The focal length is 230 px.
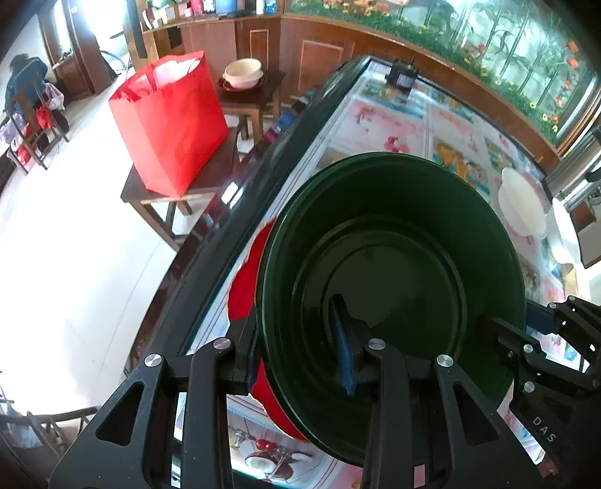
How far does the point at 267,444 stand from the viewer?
0.434ft

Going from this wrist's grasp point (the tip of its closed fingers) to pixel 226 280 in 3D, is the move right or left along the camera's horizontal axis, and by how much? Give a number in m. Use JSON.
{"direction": "left", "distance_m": 0.061}

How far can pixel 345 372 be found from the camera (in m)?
0.07

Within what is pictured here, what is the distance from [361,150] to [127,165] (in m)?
1.49

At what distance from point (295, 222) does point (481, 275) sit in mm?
152

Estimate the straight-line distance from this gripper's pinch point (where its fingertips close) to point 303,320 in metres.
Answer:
0.01

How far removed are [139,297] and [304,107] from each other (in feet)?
3.18

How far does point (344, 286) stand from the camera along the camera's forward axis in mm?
150

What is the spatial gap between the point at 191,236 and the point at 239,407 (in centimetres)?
16.2

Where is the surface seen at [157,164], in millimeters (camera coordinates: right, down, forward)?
(-302, -175, 413)

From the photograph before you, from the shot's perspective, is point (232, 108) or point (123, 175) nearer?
point (232, 108)

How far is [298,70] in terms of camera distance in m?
1.06

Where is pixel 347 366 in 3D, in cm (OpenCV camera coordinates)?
(1.8, 4.4, 7.4)

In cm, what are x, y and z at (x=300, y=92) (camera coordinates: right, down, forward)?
(1.5, -94.6, 120.8)

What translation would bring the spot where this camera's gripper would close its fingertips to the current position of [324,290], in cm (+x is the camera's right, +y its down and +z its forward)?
(1.7, -0.7, 1.6)

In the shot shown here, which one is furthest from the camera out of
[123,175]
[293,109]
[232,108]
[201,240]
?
[123,175]

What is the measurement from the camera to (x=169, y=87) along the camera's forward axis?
0.953ft

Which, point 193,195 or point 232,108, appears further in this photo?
point 232,108

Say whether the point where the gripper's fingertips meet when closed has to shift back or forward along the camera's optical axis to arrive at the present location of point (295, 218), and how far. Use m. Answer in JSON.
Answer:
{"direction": "back", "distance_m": 0.025}

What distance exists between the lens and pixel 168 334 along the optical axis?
16.8 centimetres

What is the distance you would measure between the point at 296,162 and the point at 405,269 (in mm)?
169

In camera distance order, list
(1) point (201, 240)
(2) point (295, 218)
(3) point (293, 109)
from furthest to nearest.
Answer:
(3) point (293, 109) → (1) point (201, 240) → (2) point (295, 218)

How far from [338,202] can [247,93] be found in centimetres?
86.4

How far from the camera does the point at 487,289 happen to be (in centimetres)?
13.3

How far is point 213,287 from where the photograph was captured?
0.621 ft

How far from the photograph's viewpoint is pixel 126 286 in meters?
0.83

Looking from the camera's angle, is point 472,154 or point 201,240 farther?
point 472,154
